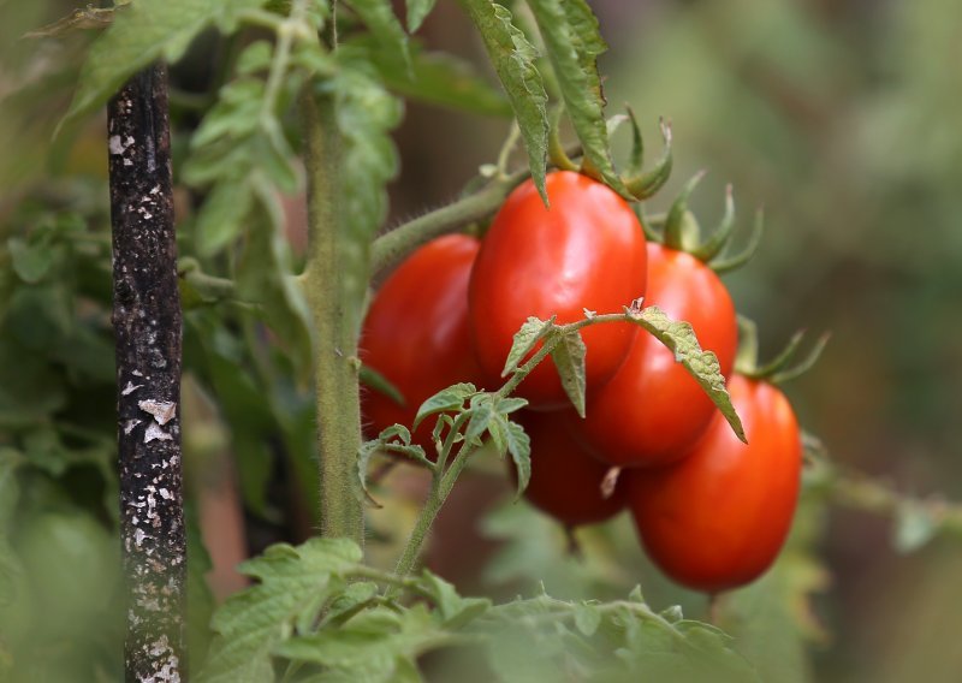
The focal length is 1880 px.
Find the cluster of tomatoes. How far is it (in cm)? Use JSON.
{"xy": [624, 376], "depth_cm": 54.2}
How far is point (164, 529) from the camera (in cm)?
46.1
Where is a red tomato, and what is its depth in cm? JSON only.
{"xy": [558, 277], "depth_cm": 51.2}
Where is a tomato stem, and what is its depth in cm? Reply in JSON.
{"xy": [333, 328], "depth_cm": 47.0}
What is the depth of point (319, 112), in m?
0.454
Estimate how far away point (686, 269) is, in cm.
55.9
